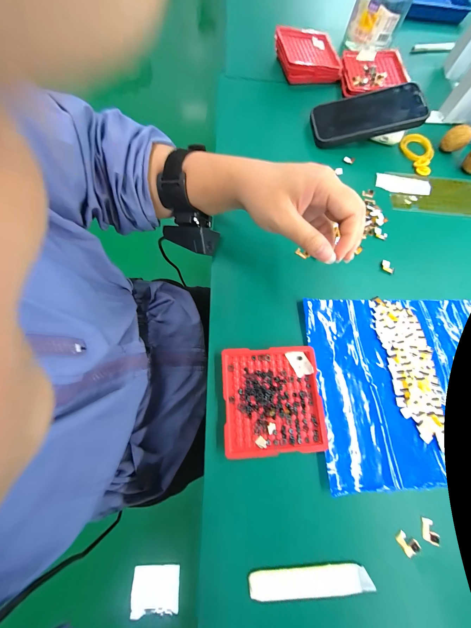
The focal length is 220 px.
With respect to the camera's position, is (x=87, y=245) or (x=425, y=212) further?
(x=425, y=212)

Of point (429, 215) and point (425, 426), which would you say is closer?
point (425, 426)

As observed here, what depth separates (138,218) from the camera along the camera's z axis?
256mm

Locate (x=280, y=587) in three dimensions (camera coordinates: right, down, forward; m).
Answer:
(0.036, 0.224, 0.183)

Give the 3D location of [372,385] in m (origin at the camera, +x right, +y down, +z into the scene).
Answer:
(0.152, 0.079, 0.247)

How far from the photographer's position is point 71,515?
0.18m

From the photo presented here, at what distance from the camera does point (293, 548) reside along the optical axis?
197 mm

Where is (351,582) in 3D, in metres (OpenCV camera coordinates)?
(0.097, 0.226, 0.188)

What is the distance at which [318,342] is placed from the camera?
0.26 meters

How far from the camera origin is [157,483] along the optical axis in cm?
29.2

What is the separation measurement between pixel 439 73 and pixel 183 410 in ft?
2.45

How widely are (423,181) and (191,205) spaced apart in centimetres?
36.5

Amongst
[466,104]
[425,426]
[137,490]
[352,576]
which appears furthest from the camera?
[466,104]

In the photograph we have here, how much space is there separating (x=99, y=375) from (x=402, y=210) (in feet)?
1.48

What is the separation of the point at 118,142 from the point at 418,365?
1.300 ft

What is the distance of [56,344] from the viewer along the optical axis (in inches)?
6.59

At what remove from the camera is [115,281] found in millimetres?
274

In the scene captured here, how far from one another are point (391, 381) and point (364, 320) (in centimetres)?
7.2

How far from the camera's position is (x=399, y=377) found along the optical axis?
246 millimetres

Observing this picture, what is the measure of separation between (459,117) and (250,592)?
2.283 ft

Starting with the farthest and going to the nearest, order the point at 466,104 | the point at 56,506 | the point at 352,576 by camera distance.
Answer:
1. the point at 466,104
2. the point at 352,576
3. the point at 56,506

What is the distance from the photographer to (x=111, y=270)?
26.1 cm

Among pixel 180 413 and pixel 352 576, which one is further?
pixel 180 413
